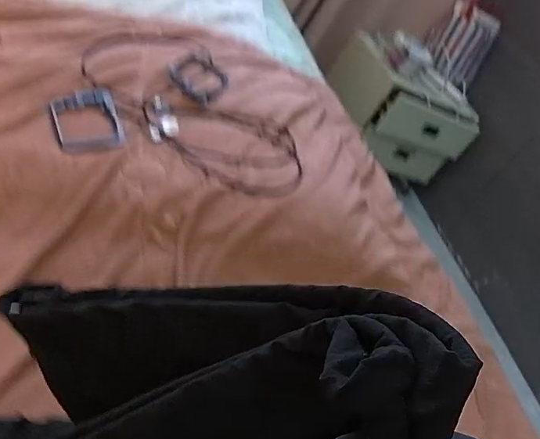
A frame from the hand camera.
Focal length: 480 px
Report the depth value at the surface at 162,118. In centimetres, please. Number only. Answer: 61.4
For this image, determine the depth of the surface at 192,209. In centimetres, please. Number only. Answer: 51.9
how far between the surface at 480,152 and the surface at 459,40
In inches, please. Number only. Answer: 15.1
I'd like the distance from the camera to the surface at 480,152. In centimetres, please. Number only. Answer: 147.0
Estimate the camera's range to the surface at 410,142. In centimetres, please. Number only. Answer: 147.0
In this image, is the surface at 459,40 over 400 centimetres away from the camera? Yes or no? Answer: no
